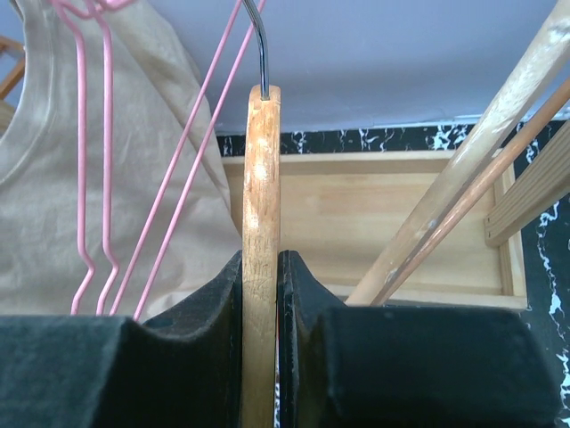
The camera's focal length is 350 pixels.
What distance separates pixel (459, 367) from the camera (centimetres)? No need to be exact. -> Roughly 3 centimetres from the viewpoint.
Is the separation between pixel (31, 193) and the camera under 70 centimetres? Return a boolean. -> true
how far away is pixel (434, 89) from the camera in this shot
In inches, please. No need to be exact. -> 23 inches from the camera.
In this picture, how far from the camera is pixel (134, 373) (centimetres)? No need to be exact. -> Depth: 3 centimetres.
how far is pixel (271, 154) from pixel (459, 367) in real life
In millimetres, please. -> It comes to 84 millimetres.
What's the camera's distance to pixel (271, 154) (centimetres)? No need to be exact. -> Approximately 11 centimetres.
